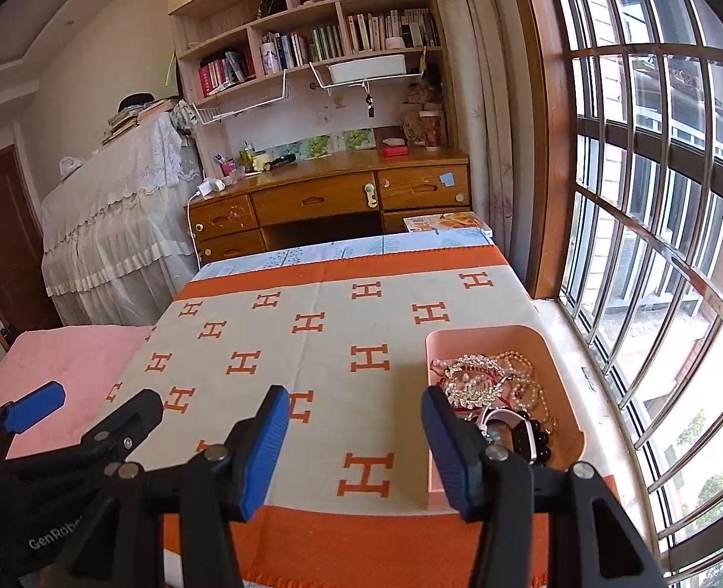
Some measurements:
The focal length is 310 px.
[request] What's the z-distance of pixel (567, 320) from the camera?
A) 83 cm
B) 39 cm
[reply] A)
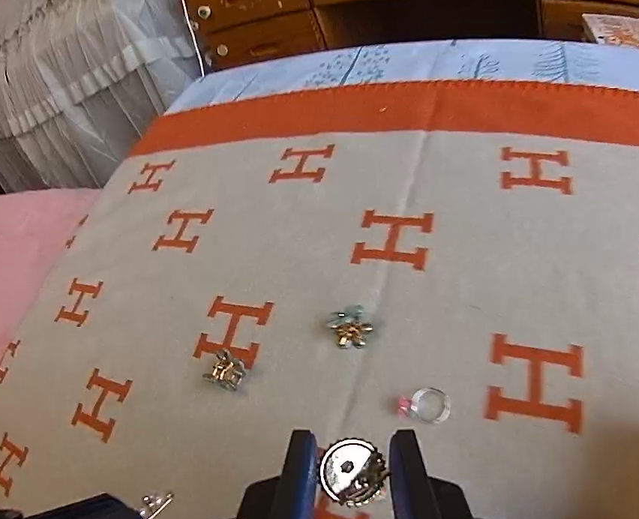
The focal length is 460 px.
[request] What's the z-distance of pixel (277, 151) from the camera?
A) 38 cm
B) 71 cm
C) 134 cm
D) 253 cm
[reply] A)
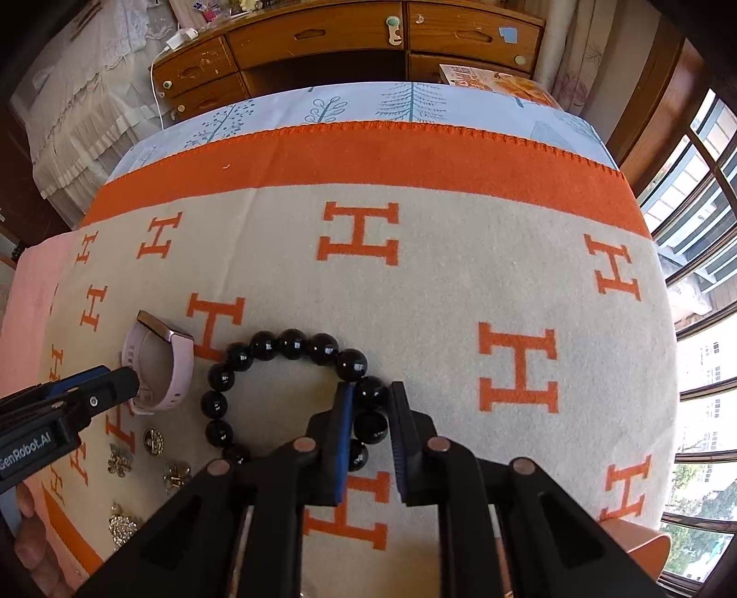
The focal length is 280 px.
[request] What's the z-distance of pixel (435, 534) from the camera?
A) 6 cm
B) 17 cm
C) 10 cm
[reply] C)
